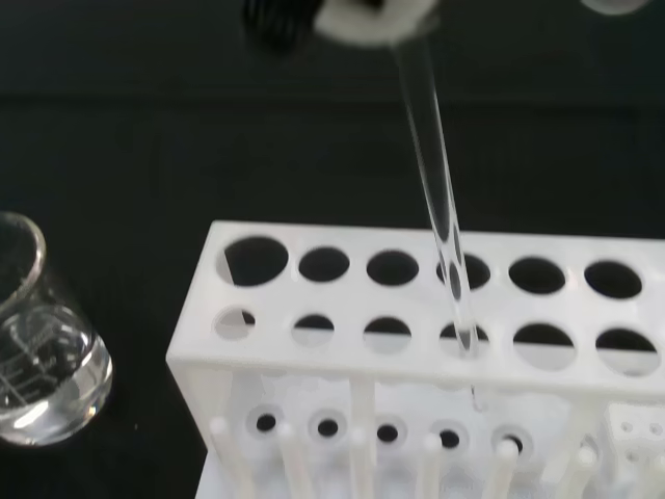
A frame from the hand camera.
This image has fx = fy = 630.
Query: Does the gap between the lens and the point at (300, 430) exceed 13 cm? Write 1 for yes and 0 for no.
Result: 1
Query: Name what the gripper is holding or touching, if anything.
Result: A clear, thin glass-like tube or rod
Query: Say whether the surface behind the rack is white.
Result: No, the surface behind the rack is black.
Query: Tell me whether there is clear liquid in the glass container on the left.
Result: Yes, the glass container on the left has clear liquid in it.
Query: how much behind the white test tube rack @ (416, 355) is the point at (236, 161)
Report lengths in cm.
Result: 21.2 cm.
